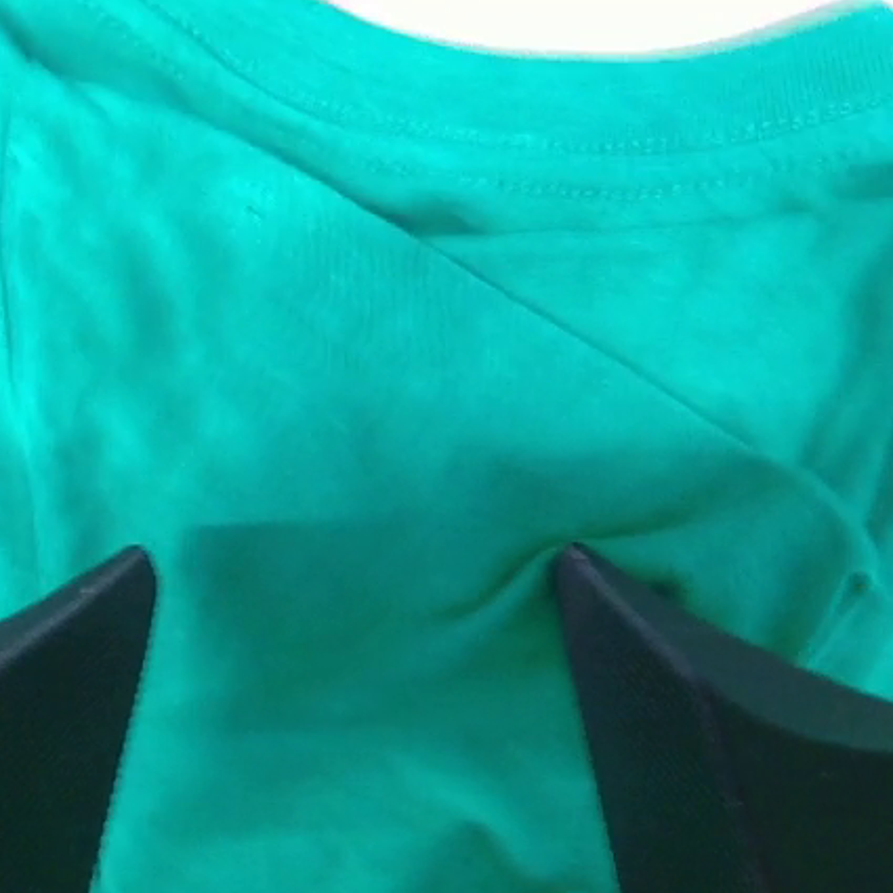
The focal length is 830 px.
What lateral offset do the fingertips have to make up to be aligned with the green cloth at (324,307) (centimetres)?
0.4 cm left
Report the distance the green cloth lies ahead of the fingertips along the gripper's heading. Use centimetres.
~3.1 cm
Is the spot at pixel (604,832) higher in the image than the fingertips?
no
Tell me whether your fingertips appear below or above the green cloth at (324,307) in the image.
below
